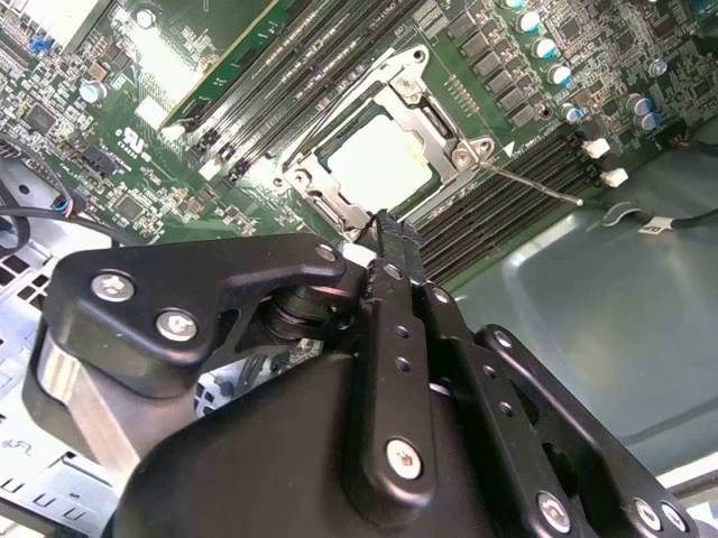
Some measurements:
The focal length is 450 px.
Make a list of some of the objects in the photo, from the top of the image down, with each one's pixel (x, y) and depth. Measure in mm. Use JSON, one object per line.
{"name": "cylindrical capacitor", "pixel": [530, 21], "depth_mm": 190}
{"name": "black memory slot", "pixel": [353, 28], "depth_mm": 198}
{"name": "cylindrical capacitor", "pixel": [543, 48], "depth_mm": 195}
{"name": "cylindrical capacitor", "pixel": [561, 74], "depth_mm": 200}
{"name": "cylindrical capacitor", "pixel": [94, 92], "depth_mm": 209}
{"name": "cylindrical capacitor", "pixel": [637, 104], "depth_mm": 208}
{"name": "cylindrical capacitor", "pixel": [570, 113], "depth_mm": 209}
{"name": "green computer motherboard", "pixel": [167, 120], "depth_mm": 188}
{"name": "cylindrical capacitor", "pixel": [651, 121], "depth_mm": 211}
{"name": "black cable", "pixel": [708, 149], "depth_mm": 200}
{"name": "black cable", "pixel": [34, 156], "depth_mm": 231}
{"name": "black cable", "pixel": [710, 218], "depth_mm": 185}
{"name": "black memory slot", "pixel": [478, 226], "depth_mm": 249}
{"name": "black cable", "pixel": [119, 237], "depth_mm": 248}

